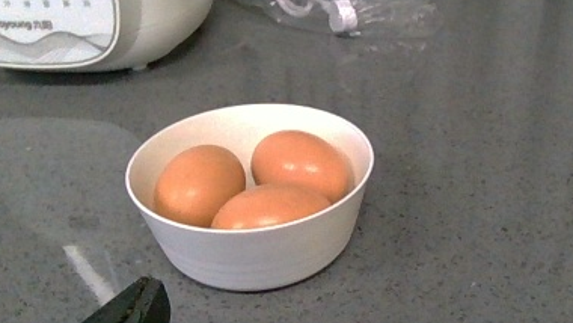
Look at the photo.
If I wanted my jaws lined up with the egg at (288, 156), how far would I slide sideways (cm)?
left by 4.1 centimetres
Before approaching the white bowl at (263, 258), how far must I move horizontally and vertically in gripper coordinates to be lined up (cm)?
left by 4.6 centimetres and down by 9.4 centimetres
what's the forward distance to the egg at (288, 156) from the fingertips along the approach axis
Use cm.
around 19.1 centimetres
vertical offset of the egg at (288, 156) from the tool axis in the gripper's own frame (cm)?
down by 8.2 centimetres
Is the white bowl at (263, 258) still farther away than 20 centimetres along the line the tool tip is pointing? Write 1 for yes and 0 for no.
0
